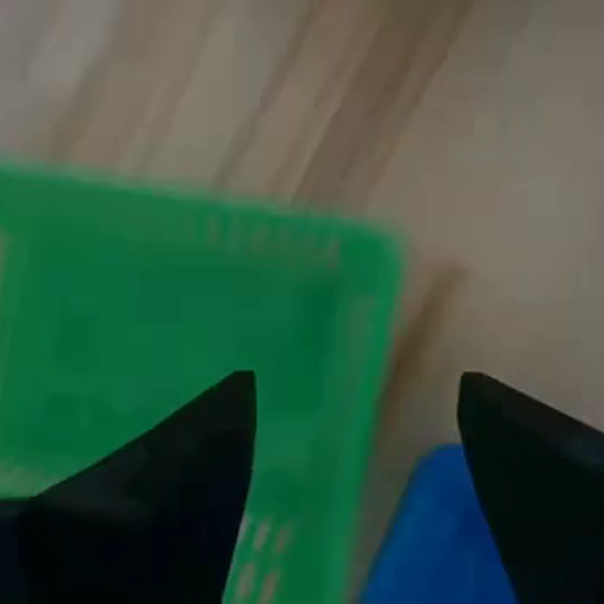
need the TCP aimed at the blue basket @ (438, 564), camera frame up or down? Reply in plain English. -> Down, in the image.
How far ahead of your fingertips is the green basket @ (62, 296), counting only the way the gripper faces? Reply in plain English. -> 8.1cm.
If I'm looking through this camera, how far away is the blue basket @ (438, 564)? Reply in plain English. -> It's roughly 18.6cm from the lens.
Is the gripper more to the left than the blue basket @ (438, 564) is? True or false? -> true
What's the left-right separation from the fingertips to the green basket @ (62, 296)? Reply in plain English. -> 9.9cm left.
